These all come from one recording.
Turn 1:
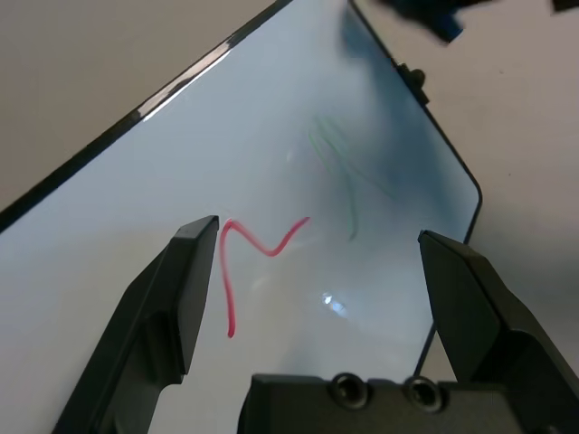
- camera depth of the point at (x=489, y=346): 81 millimeters
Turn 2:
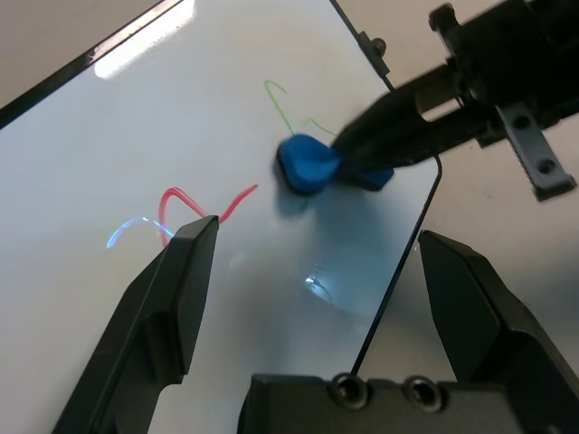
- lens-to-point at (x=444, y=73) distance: 167 millimeters
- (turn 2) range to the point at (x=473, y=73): 155 millimeters
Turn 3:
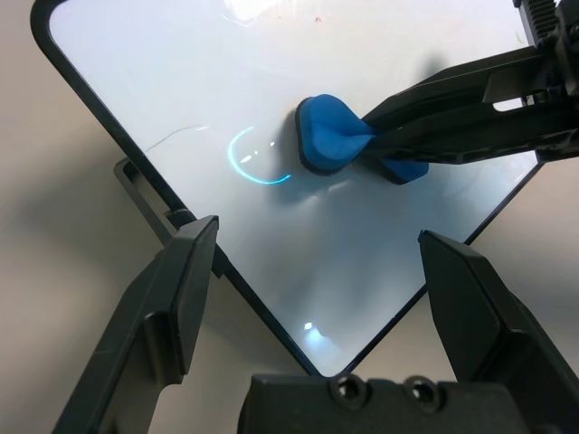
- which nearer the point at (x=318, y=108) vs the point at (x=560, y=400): the point at (x=560, y=400)
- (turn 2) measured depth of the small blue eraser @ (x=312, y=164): 210 millimeters
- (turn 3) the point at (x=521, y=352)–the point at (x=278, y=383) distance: 56 millimeters
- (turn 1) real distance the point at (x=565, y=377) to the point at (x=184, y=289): 81 millimeters
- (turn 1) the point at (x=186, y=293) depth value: 85 millimeters
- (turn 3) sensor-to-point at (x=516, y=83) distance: 140 millimeters
